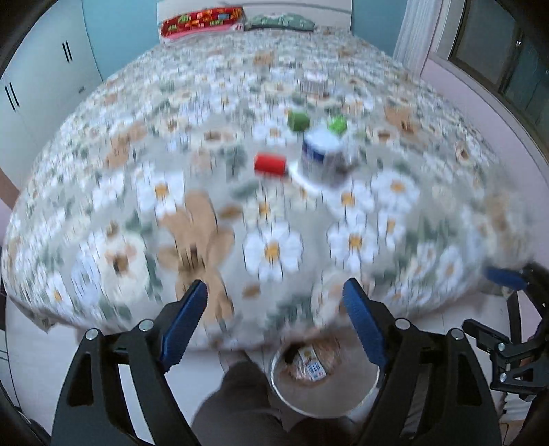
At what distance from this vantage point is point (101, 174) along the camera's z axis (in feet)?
0.938

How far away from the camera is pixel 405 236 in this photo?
9.17 inches

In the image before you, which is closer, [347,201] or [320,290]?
[320,290]

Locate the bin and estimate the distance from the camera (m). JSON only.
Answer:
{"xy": [343, 398], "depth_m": 0.387}

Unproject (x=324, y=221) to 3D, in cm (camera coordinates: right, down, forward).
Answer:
(5.5, -0.7, 24.1)

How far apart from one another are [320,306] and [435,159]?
364 millimetres

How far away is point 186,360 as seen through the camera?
0.585m

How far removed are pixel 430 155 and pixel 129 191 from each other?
0.541m

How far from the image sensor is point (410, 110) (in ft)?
1.373

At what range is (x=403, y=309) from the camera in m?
0.250

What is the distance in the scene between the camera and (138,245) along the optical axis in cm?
22.3

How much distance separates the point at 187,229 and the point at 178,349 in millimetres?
187

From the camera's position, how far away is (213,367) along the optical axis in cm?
58.2

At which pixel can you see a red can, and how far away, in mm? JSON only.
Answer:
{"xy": [270, 165], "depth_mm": 268}

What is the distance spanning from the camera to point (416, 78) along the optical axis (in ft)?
2.136

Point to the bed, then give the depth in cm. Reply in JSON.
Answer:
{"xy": [137, 164], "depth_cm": 29.1}

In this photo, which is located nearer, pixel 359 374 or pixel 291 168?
pixel 291 168

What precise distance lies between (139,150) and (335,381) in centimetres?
76.8

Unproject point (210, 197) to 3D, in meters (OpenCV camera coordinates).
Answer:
(-0.085, -0.039, 0.256)

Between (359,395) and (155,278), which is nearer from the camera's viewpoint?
(155,278)
